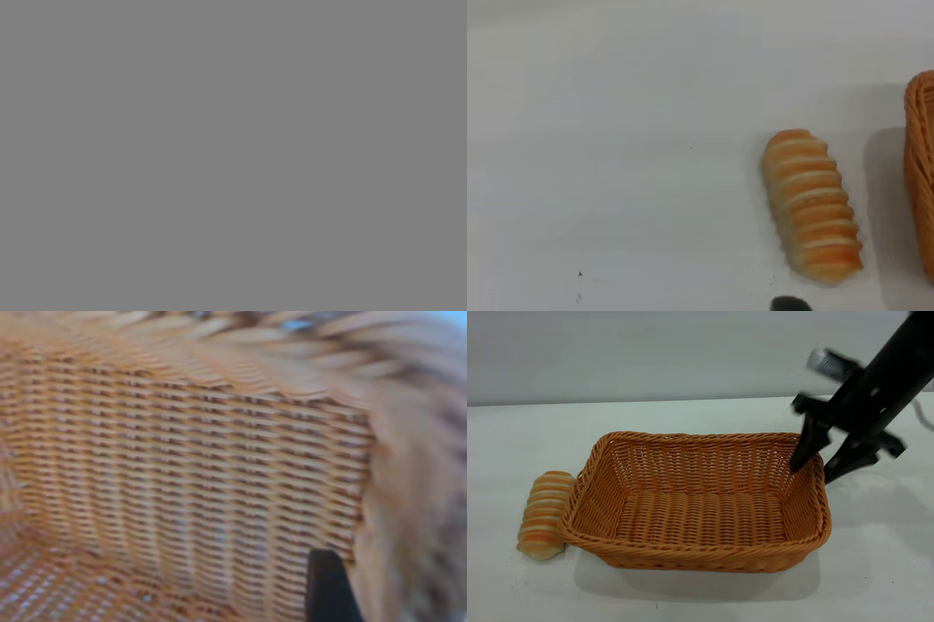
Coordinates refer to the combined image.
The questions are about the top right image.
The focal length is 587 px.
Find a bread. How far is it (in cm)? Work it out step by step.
Pixel: (813, 208)
Edges: (775, 219), (846, 194)
Apparent size = √((846 - 775)² + (219 - 194)²) = 75 px
Real size ≈ 6.4 cm
Depth = focal length · real size / apparent size = 587 · 6.4 / 75 = 50.1 cm
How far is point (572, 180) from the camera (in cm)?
55.3
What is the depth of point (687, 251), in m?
0.519
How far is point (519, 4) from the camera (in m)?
0.657
